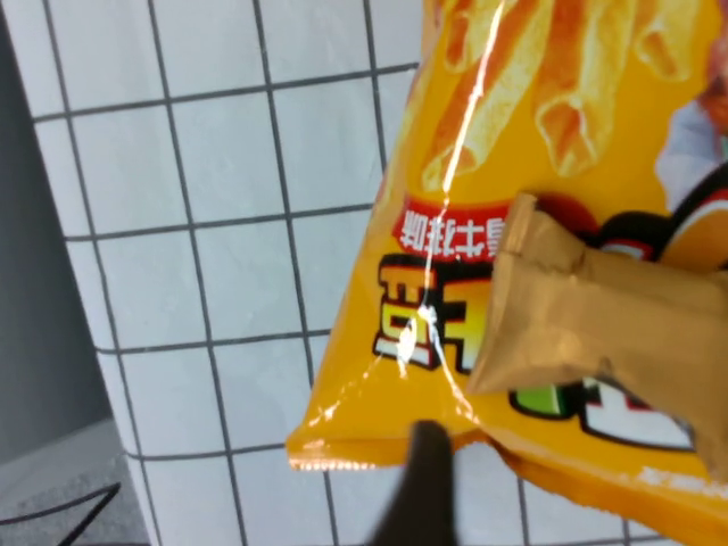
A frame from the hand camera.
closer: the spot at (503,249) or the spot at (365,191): The spot at (503,249).
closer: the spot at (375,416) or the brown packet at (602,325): The brown packet at (602,325).
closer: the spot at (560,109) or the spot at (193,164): The spot at (560,109).
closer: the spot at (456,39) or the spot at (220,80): The spot at (456,39).
